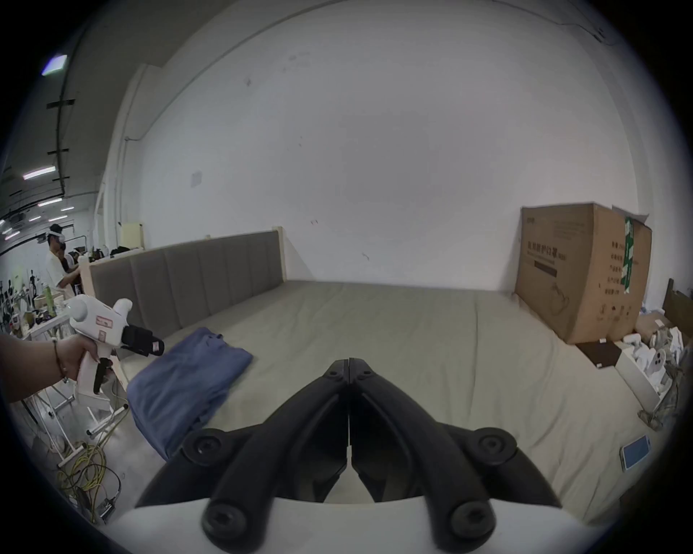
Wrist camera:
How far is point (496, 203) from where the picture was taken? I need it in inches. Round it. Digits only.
35
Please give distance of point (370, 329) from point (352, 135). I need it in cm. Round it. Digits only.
110
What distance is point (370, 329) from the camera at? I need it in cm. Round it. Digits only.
69
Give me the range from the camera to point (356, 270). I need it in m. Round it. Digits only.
1.26
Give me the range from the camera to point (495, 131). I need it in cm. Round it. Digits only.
76
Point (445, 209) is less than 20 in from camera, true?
No.
